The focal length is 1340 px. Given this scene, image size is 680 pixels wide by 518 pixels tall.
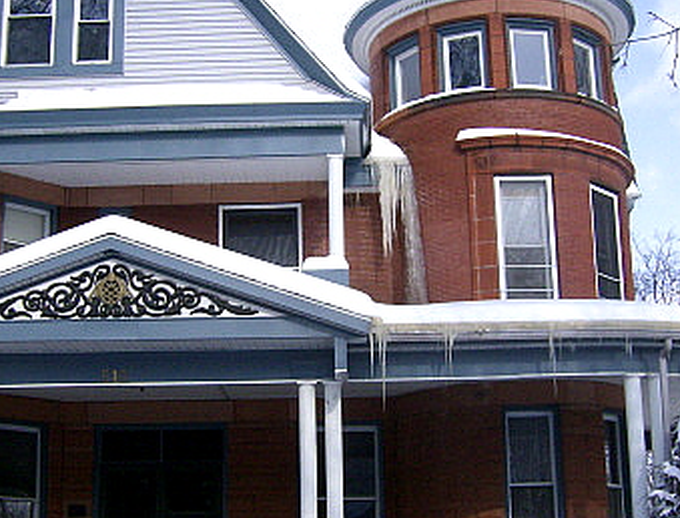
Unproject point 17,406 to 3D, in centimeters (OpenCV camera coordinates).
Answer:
(-407, 186, 1668)

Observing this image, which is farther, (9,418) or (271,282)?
(9,418)

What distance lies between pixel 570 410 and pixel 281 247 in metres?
4.39

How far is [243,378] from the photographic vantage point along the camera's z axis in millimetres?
14295

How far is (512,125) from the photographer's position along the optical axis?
18498 millimetres

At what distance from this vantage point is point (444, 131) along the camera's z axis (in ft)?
61.5

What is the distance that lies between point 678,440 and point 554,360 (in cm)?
168

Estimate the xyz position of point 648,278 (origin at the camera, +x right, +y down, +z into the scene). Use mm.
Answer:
(9749, 596, 42753)

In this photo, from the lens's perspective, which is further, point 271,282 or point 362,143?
point 362,143

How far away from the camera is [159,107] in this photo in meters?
16.6

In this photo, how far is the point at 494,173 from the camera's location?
59.9 feet

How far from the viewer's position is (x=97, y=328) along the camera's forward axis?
13846mm

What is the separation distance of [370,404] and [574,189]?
161 inches

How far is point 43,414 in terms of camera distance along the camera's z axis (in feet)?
56.0

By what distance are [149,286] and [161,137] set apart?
3357 millimetres

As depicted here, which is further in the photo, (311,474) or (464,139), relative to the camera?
(464,139)

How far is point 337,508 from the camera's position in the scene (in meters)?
13.9

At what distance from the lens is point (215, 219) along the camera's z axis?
18152 millimetres

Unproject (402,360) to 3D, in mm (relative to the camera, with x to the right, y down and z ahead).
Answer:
(680, 1112, 14742)

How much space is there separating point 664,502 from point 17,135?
8.91 metres

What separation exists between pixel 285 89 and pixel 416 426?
15.2 ft
